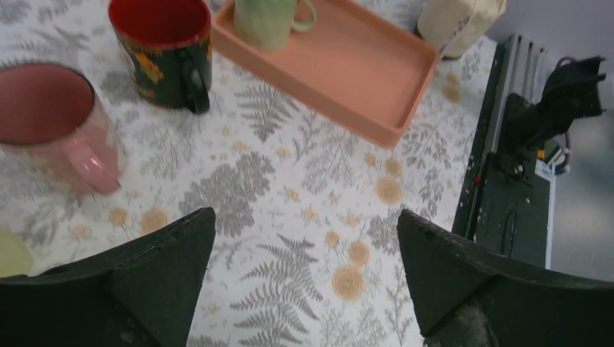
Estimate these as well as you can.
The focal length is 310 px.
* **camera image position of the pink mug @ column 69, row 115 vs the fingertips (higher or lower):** Higher.
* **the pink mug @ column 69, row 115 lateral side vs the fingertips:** Left.
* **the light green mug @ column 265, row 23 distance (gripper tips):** 37 centimeters.
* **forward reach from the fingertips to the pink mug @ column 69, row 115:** 17 centimeters.
